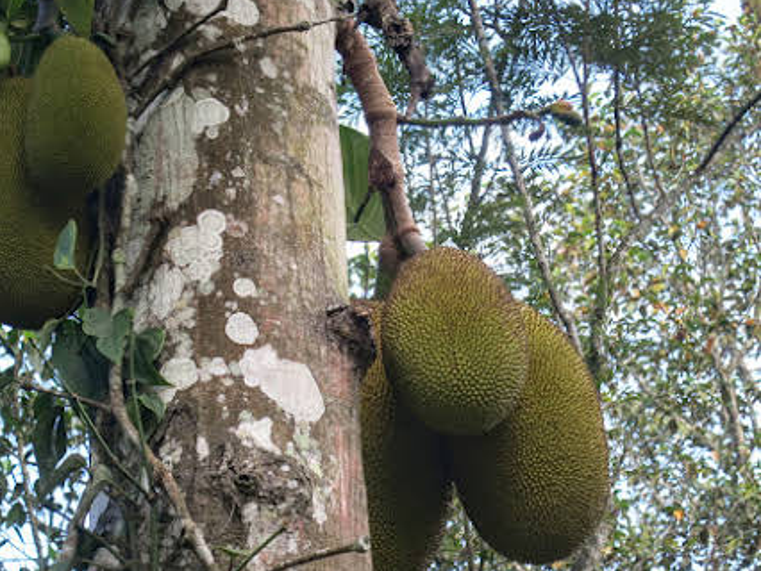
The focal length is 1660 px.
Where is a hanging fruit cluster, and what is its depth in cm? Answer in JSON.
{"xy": [33, 179], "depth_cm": 204.3}
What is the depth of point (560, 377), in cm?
227.1
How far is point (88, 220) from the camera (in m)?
2.041
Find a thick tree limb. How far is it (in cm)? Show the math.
Location: (379, 136)
Endpoints: (349, 22), (411, 254)
Apparent size = sqrt((411 - 349)**2 + (254 - 22)**2) = 240 px
Physical size ~ 35.0 cm
Depth = focal length * physical size / apparent size = 1660 * 35.0 / 240 = 242.1 cm
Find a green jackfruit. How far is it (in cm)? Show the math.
Location: (538, 457)
Endpoints: (520, 559), (561, 332)
Apparent size = sqrt((561 - 520)**2 + (559 - 332)**2) = 231 px
Physical size ~ 31.0 cm
Depth = focal length * physical size / apparent size = 1660 * 31.0 / 231 = 222.8 cm
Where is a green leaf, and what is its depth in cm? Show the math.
Location: (359, 188)
Endpoints: (349, 127), (367, 239)
Apparent size = sqrt((367 - 349)**2 + (239 - 127)**2) = 113 px
Physical size ~ 17.6 cm
Depth = focal length * physical size / apparent size = 1660 * 17.6 / 113 = 258.5 cm
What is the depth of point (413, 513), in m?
2.218
